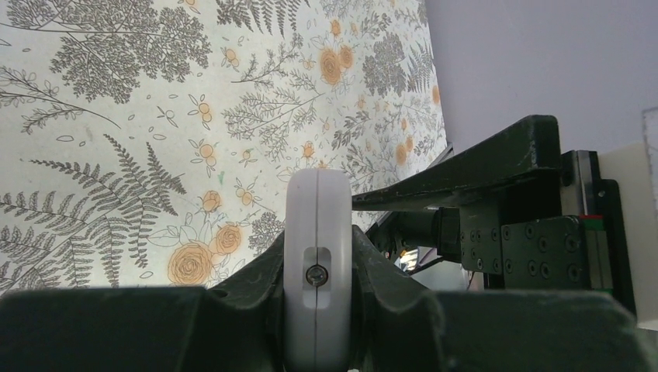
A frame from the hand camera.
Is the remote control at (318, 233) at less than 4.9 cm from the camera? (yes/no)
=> No
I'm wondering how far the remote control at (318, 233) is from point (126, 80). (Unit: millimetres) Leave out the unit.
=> 234
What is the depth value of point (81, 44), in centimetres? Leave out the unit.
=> 21.8
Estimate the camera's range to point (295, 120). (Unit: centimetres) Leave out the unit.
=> 37.6
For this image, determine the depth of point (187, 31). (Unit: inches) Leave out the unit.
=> 10.8
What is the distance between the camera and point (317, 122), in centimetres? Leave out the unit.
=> 40.7
